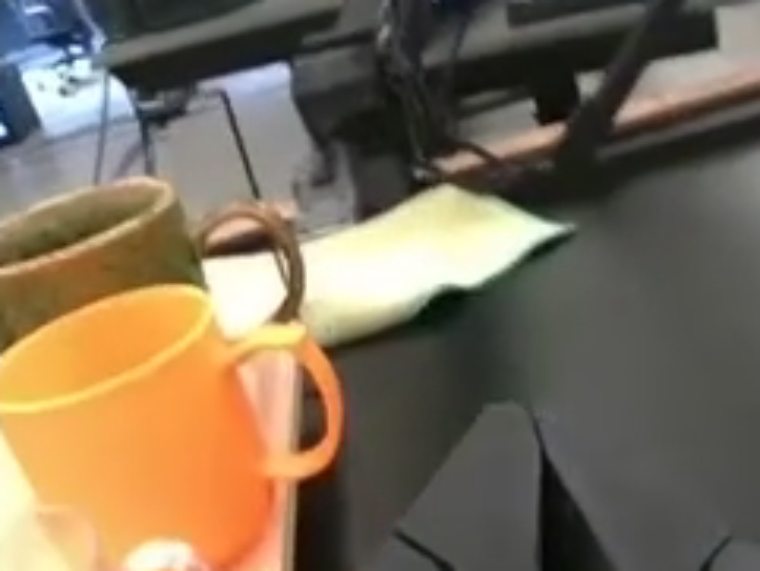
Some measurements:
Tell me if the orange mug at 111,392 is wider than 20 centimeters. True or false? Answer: False
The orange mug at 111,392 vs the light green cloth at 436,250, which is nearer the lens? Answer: The orange mug, it seems.
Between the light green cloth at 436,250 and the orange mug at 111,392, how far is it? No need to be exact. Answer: approx 0.35 meters
